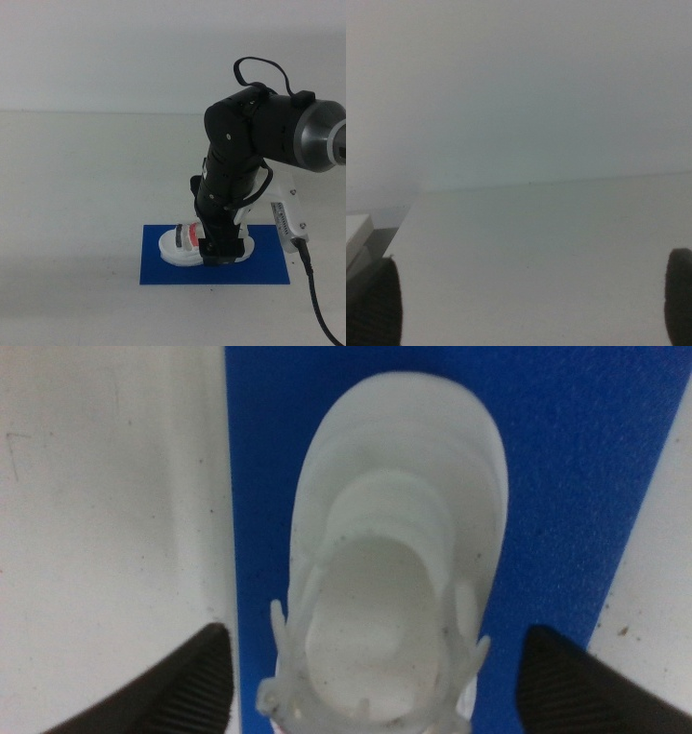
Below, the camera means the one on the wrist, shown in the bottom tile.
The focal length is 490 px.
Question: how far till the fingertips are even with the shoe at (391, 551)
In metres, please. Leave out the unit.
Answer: 0.014

